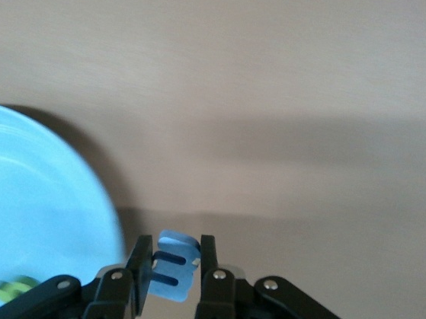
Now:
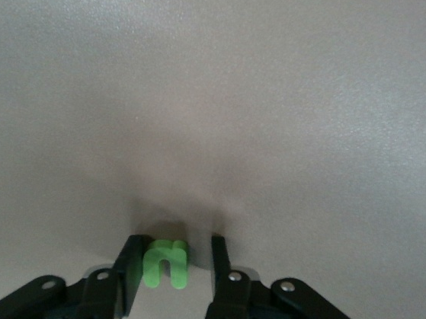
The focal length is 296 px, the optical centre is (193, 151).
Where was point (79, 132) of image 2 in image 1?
[365, 262]
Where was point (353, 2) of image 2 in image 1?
out of view
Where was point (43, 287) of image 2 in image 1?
on the gripper
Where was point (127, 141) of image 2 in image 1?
[400, 256]
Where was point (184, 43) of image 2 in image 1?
[420, 182]
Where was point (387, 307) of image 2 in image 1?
out of view
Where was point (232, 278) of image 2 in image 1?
on the gripper
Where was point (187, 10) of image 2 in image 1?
[416, 162]
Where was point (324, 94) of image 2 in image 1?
out of view
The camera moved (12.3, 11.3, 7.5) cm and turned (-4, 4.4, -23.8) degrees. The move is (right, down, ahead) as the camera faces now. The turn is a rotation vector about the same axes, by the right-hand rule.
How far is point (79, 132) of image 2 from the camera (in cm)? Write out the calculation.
Match in image 1: (365, 262)
Lens distortion: small
With the camera's turn undone = (365, 262) rotated by (4, -4.4, 23.8) degrees = (281, 287)
Parallax in x = 281 - 79 = 202 px
Pixels from centre = 281 - 193 = 88 px
Depth = (focal length * move right - pixels from centre * move ahead) / parallax = (296 * 12.3 - 88 * 7.5) / 202 = (3640.8 - 660) / 202 = 2980.8 / 202 = 14.8 cm
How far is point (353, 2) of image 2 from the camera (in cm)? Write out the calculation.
Match in image 1: out of view, so can't triangulate
Depth ≈ 12.7 cm
